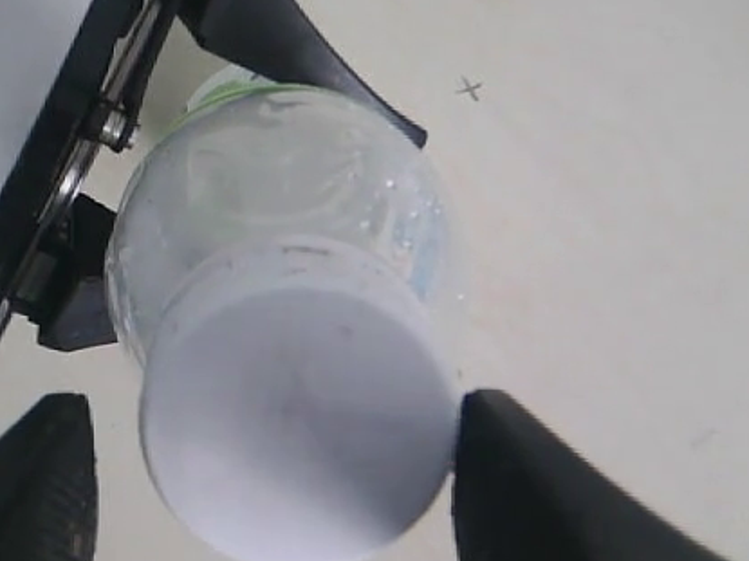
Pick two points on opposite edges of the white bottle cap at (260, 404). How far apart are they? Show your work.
True span ≈ 3.8 cm
Edge pixels: (143, 404), (455, 404)
Span in pixels = 455 - 143 = 312 px
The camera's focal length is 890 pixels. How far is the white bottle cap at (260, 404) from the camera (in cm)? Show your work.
Distance = focal length * true span / span in pixels = 890 * 3.8 / 312 = 10.8 cm
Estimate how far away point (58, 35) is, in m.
0.129
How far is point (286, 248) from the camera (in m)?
0.114
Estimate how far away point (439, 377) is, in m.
0.109
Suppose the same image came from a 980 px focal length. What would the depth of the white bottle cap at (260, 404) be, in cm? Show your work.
Distance = focal length * true span / span in pixels = 980 * 3.8 / 312 = 11.9 cm
